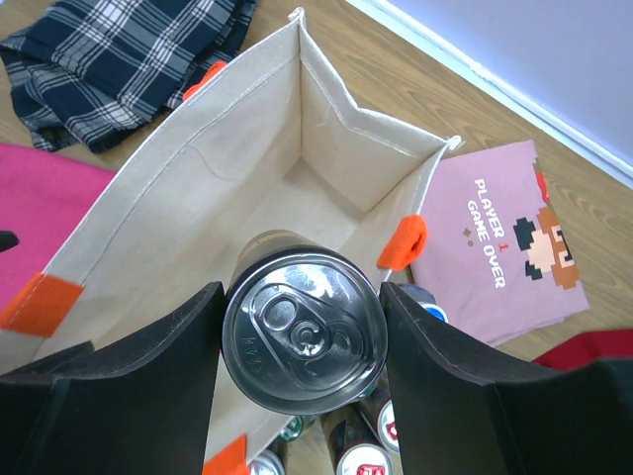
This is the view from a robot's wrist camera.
From the viewpoint of this photo, the spot at pixel (596,104) is 49.9 centimetres away.
From the viewpoint of this photo, the spot at pixel (483,154) is 51.5 centimetres away.
From the viewpoint of this photo, the spot at pixel (59,38) is 45.1 centimetres away.
From the viewpoint of this photo, the spot at pixel (547,284) is 49.6 centimetres away.
From the viewpoint of this photo, the spot at pixel (336,140) is 32.2 centimetres away.
